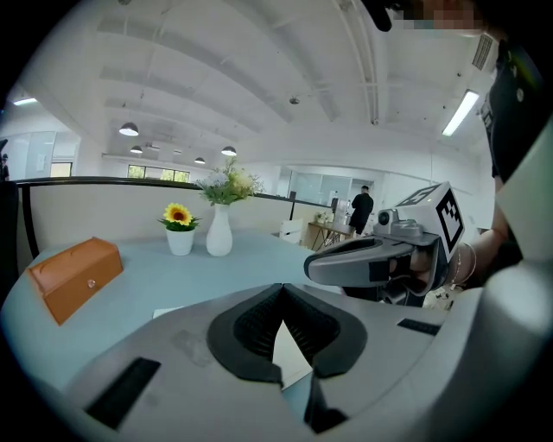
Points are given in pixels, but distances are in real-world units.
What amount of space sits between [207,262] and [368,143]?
395.8 centimetres

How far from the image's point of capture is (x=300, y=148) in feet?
12.294

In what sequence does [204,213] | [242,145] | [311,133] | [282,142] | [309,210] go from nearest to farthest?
[204,213]
[309,210]
[311,133]
[282,142]
[242,145]

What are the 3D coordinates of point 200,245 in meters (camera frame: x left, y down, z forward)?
(0.348, 0.112, 0.513)

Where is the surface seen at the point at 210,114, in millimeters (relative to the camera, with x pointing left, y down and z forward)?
(2272, -3477, 3281)

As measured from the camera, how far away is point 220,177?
39.9 centimetres

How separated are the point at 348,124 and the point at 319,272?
167.80 inches

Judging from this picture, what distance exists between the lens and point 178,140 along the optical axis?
171.19 inches

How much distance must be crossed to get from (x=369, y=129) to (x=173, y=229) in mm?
4208

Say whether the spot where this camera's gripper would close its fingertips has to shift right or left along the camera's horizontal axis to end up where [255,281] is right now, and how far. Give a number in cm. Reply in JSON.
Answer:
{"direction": "left", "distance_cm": 8.1}

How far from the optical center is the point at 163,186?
1.517 feet

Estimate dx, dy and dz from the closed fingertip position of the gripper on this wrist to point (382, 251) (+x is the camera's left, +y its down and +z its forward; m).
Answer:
(-0.090, -0.023, -0.006)

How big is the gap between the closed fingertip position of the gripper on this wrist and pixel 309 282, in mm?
353

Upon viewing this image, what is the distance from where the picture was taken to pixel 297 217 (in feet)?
4.975

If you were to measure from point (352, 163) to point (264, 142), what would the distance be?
324.8 cm

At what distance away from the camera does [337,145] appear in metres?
3.117

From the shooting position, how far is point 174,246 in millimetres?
383

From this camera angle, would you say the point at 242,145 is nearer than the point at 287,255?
No

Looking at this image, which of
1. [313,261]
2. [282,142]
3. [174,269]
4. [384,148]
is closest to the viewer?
[313,261]

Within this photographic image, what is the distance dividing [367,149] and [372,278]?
382.2cm

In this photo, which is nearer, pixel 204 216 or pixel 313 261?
pixel 313 261

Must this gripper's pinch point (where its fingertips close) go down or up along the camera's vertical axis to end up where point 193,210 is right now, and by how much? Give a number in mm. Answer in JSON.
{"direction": "up", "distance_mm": 104}

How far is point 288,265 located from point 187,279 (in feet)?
1.176

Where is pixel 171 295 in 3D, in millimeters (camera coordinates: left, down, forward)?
(256, 180, 230)

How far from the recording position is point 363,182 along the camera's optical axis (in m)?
4.128

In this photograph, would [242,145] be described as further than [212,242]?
Yes

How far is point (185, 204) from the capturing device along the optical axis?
0.560 meters
